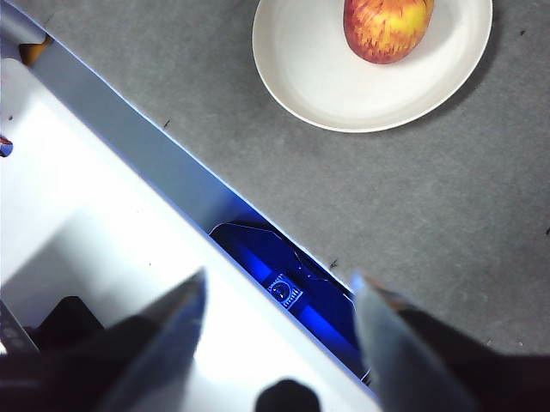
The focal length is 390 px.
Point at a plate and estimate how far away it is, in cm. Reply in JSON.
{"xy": [339, 92], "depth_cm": 35.6}
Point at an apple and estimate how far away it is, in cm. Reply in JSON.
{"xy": [382, 29], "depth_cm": 29.3}
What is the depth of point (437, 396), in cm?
7.9
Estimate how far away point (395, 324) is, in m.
0.097
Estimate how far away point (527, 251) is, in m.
0.296
